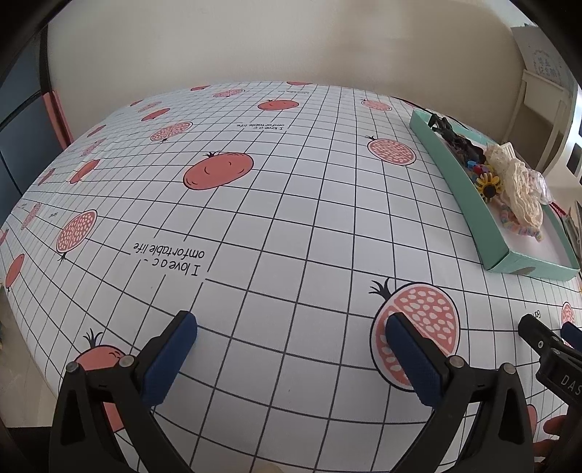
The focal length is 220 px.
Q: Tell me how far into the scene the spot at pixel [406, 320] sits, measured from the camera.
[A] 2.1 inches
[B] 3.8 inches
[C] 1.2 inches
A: [B] 3.8 inches
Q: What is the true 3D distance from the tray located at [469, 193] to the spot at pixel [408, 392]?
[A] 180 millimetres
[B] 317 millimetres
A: [A] 180 millimetres
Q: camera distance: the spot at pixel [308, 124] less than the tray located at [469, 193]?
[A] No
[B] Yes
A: [A] No
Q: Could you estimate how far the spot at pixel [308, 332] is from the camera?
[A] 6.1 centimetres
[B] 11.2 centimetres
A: [B] 11.2 centimetres
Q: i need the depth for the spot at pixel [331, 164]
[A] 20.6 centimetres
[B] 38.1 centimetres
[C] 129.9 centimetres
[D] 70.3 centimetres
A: [A] 20.6 centimetres
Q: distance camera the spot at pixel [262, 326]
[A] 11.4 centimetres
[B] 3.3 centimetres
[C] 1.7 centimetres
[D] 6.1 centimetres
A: [A] 11.4 centimetres
